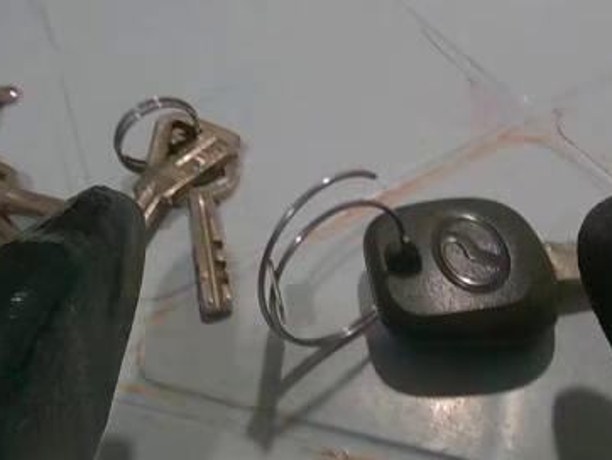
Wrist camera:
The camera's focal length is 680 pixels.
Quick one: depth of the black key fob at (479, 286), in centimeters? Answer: 11.2
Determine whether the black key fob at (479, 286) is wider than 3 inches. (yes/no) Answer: No
